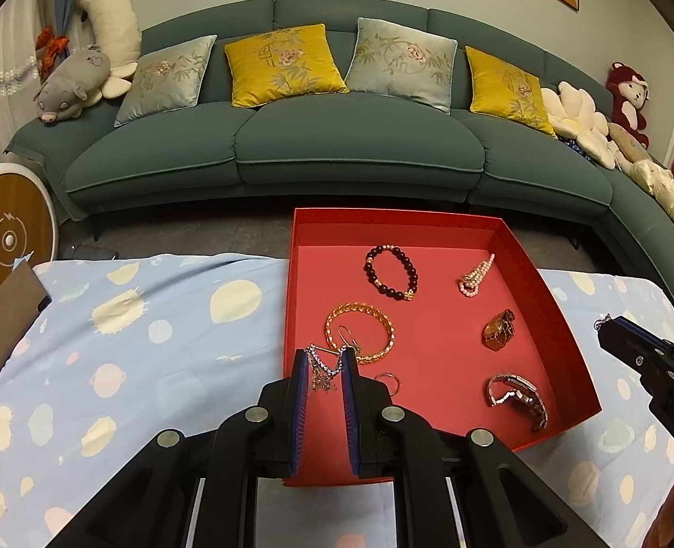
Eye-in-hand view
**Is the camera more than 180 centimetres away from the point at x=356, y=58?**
No

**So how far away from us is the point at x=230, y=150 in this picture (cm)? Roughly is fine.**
69 centimetres

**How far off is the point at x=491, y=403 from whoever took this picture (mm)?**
191 millimetres

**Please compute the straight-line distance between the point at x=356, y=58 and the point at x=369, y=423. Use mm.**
1230 millimetres

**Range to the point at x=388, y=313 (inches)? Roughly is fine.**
10 inches

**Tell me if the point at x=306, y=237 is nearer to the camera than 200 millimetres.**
No

